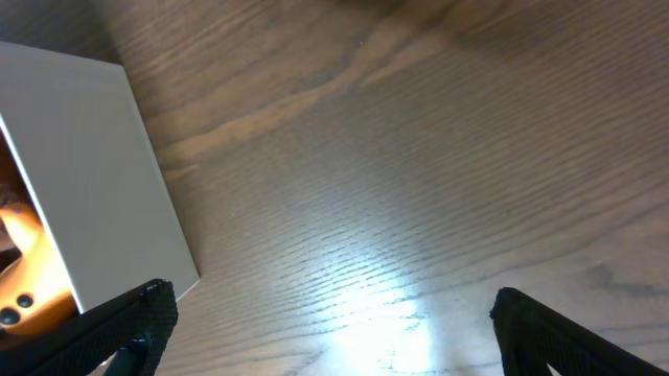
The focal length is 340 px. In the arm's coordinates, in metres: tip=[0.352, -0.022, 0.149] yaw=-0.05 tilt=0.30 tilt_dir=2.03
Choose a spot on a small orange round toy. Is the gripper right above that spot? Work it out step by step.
Small orange round toy: pixel (38, 306)
Going straight down, the gripper lands at: (365, 198)
Error right in the picture: about -0.226 m
Error up in the picture: about -0.074 m
Picture right, in the arm's axes = (cos(yaw), sin(yaw)) = (cos(-0.05), sin(-0.05)) = (0.999, -0.050)
Picture up, in the arm's axes = (-sin(yaw), cos(yaw)) = (0.050, 0.999)
Move = error right * picture right + error up * picture up = -0.226 * (0.999, -0.050) + (-0.074) * (0.050, 0.999) = (-0.229, -0.063) m
Target = tip + move = (0.352, -0.022) + (-0.229, -0.063) = (0.123, -0.085) m
Length of the move = sqrt((-0.229)^2 + (-0.063)^2) = 0.238 m
Lined up (within 0.02 m)? 0.238 >= 0.02, so no
